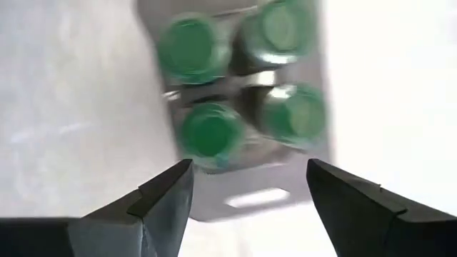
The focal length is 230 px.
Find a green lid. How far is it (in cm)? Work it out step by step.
Position in the image: (294, 109)
Edge pixels: (263, 117), (325, 113)
Apparent span = sqrt((325 - 263)^2 + (117 - 113)^2) = 62 px
True span ≈ 4.2 cm
Distance from the camera = focal length * true span / apparent span = 230 * 4.2 / 62 = 15.6 cm
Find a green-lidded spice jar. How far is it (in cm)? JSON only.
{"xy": [194, 50], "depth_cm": 14.1}
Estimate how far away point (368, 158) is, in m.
0.285
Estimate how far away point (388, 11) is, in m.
0.256
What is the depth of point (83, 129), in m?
0.260
